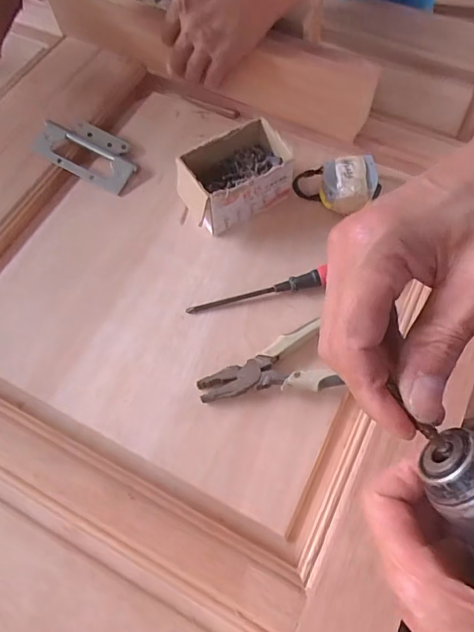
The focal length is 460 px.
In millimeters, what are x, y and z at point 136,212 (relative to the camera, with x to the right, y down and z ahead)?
(-119, -123, 537)

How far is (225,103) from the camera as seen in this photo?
604 millimetres

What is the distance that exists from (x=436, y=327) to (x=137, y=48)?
58.9cm

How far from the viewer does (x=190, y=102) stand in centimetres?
61.2

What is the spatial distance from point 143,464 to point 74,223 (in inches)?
11.27

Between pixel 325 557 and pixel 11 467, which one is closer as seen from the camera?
pixel 325 557

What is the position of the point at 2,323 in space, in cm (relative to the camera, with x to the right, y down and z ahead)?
(-24.6, 0.8, 47.8)

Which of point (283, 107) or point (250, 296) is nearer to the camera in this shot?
point (250, 296)

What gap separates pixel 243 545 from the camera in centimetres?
38.3

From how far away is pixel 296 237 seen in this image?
0.529m

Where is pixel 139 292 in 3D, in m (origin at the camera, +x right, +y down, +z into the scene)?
(-0.105, -0.025, 0.494)

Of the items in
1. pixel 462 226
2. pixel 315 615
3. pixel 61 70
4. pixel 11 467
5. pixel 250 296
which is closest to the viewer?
pixel 462 226

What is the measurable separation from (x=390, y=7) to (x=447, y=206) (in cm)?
65.6

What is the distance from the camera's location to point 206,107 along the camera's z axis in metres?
0.611

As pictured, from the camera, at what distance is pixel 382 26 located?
2.150 feet

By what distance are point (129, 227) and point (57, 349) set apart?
163mm

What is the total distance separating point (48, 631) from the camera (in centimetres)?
36.9

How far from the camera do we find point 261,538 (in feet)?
1.303

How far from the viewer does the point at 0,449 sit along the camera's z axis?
1.366 feet

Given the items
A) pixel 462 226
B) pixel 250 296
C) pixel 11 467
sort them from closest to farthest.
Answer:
pixel 462 226 < pixel 11 467 < pixel 250 296

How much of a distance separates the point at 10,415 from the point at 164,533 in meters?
0.185

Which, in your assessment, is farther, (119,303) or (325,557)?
(119,303)

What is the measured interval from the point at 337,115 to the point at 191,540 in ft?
1.618
